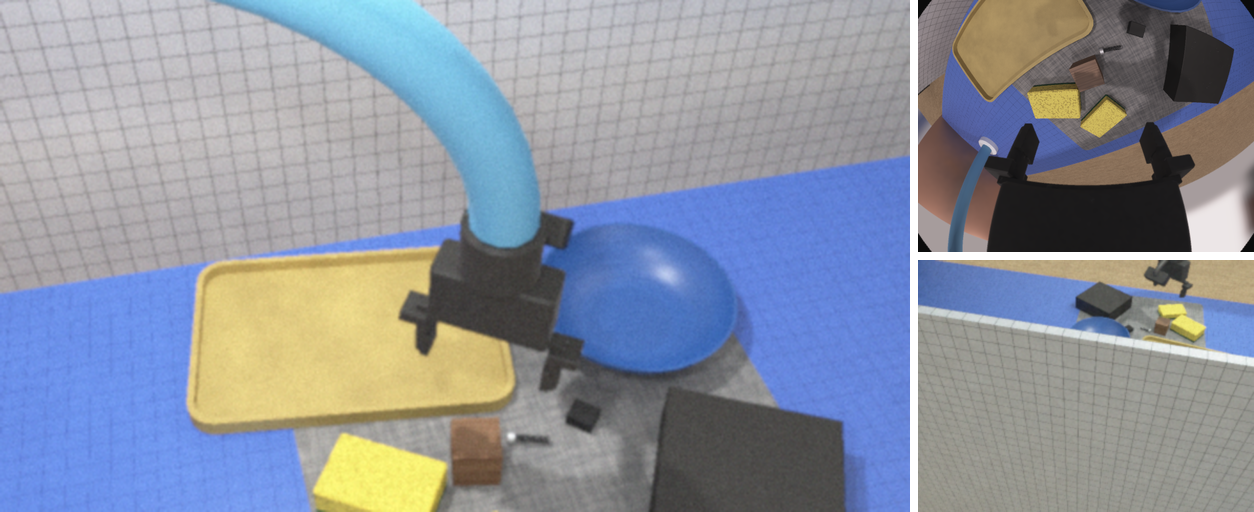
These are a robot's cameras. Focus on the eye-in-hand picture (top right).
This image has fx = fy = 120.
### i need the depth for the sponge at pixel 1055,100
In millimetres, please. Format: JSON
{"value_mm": 211}

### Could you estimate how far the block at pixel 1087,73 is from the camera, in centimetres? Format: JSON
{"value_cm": 16.8}

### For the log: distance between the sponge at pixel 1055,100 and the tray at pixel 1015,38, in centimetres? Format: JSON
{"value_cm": 14.2}

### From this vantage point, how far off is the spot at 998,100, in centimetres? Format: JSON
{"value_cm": 24.9}

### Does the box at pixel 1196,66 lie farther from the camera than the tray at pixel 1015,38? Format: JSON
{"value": false}

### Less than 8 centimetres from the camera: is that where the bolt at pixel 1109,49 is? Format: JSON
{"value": false}

